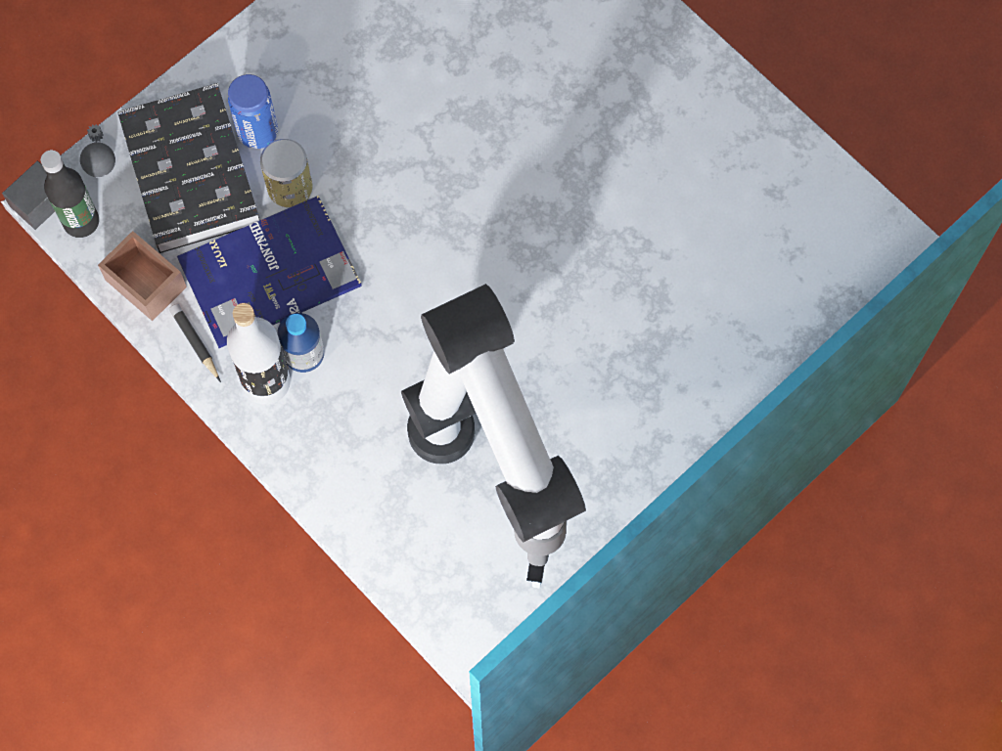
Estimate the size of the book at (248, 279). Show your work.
True size: about 24.6 cm
Opposite edges: (197, 302), (339, 240)
Apparent size = sqrt((339 - 197)^2 + (302 - 240)^2) = 155 px
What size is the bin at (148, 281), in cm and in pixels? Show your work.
True size: about 12.1 cm
Opposite edges: (113, 250), (171, 301)
Apparent size = sqrt((171 - 113)^2 + (301 - 250)^2) = 77 px
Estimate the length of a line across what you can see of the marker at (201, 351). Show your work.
True size: about 14.7 cm
Opposite edges: (172, 305), (220, 381)
Apparent size = sqrt((220 - 172)^2 + (381 - 305)^2) = 90 px
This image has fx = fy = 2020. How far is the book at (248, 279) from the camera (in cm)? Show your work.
Depth = focal length * true size / apparent size = 2020 * 24.6 / 155 = 320.6 cm
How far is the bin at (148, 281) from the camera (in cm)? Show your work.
Depth = focal length * true size / apparent size = 2020 * 12.1 / 77 = 317.4 cm
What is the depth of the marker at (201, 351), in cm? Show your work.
Depth = focal length * true size / apparent size = 2020 * 14.7 / 90 = 329.9 cm
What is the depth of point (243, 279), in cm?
321.8
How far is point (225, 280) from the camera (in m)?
3.218
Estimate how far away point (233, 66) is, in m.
3.359
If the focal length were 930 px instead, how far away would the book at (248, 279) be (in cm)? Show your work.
Depth = focal length * true size / apparent size = 930 * 24.6 / 155 = 147.6 cm
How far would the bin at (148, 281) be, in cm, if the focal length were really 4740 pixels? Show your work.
Depth = focal length * true size / apparent size = 4740 * 12.1 / 77 = 744.9 cm
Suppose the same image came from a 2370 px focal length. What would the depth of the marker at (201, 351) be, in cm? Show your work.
Depth = focal length * true size / apparent size = 2370 * 14.7 / 90 = 387.1 cm
